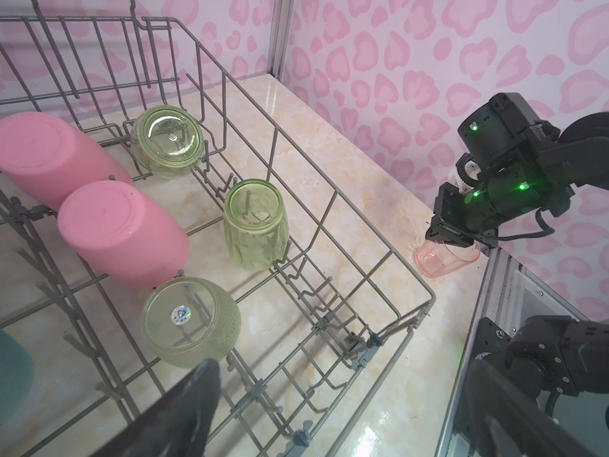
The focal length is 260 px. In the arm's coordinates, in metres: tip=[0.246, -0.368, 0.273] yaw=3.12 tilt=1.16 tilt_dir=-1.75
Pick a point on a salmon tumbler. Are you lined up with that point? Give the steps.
Salmon tumbler: at (440, 261)
Going straight down, the gripper lands at: (258, 423)
Offset right in the picture ≈ 0.270 m
Offset up in the picture ≈ 0.223 m
Picture right, in the arm's axes = (cos(yaw), sin(yaw)) = (cos(3.12), sin(3.12)) = (-1.000, 0.022)
Picture up, in the arm's axes = (-sin(yaw), cos(yaw)) = (-0.022, -1.000)
Move = offset right · picture right + offset up · picture up = 0.270 · (-1.000, 0.022) + 0.223 · (-0.022, -1.000) = (-0.275, -0.217) m
Target = tip + move = (0.246, -0.368) + (-0.275, -0.217) = (-0.029, -0.585) m
Distance to move = √((-0.275)² + (-0.217)²) = 0.350 m
Lined up (within 0.02 m)? 0.350 ≥ 0.02, so no
